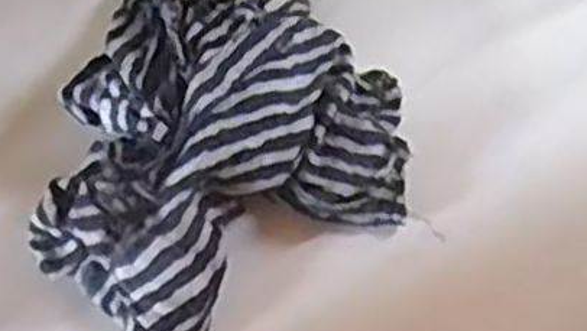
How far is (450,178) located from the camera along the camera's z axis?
1.621 feet

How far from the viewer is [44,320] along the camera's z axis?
18.09 inches

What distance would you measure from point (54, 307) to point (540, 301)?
22.8cm

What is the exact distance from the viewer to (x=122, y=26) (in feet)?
1.66

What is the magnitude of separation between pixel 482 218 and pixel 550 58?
103 mm

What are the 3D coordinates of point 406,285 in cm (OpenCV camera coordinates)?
(5.5, 5.8, 47.3)

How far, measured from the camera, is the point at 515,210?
48.7 centimetres

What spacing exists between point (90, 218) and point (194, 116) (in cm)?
6.5

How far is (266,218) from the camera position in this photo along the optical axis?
478mm

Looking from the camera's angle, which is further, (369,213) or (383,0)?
(383,0)

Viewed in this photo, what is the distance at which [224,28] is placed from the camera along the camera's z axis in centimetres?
48.8

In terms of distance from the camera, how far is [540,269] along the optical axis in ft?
1.56

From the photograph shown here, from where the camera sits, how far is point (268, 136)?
0.46 m

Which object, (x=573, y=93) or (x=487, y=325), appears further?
(x=573, y=93)

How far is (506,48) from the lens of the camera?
1.737 feet

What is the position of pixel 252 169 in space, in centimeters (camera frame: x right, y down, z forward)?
(-1.9, 0.2, 45.4)

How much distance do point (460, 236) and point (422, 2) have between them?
139mm

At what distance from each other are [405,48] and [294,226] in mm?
121

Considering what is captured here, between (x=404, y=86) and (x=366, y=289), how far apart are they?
0.370 feet

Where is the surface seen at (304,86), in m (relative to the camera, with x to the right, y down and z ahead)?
(0.005, -0.039, 0.481)
